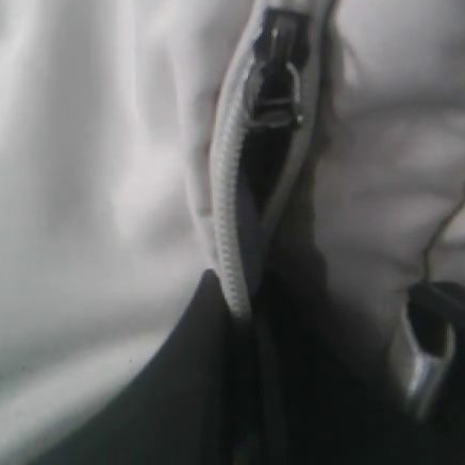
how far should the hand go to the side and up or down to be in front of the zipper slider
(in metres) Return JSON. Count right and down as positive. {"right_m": 0.010, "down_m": -0.062}
